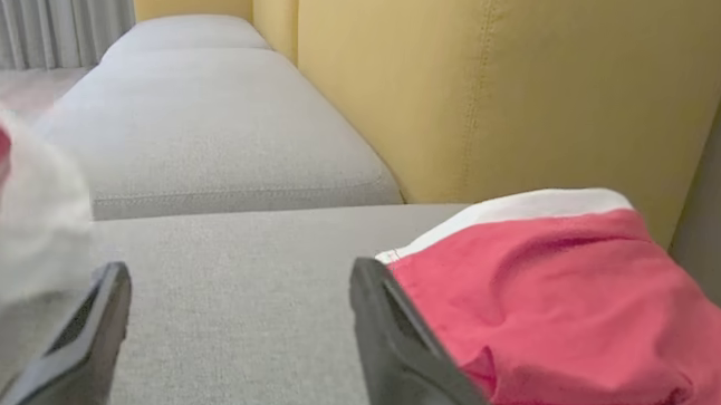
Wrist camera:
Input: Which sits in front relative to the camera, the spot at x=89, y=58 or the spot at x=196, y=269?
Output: spot at x=196, y=269
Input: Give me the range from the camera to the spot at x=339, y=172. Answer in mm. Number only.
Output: 697
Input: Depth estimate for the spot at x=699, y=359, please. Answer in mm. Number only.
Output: 281
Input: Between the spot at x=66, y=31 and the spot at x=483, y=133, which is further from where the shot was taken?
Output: spot at x=66, y=31
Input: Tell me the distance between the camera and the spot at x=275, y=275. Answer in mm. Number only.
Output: 367
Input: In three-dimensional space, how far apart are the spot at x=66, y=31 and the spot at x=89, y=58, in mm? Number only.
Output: 217
